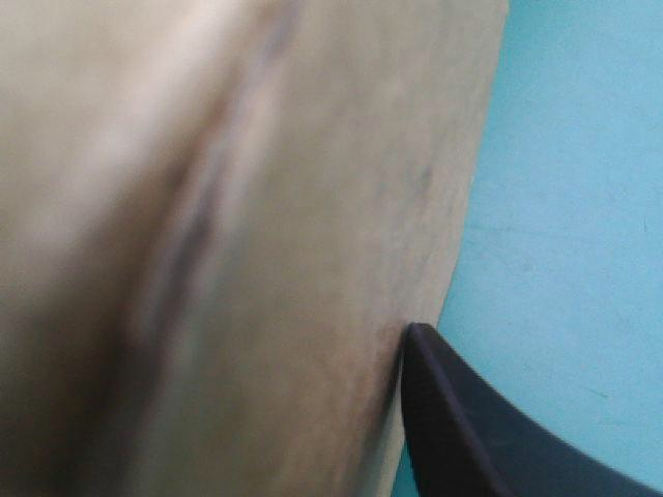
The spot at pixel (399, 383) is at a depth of 13.4 centimeters.
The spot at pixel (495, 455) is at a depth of 6.9 centimeters.
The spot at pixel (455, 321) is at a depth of 19.7 centimeters.
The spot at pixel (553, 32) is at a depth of 22.6 centimeters.
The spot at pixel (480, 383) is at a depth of 9.1 centimeters.
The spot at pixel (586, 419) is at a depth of 17.9 centimeters.
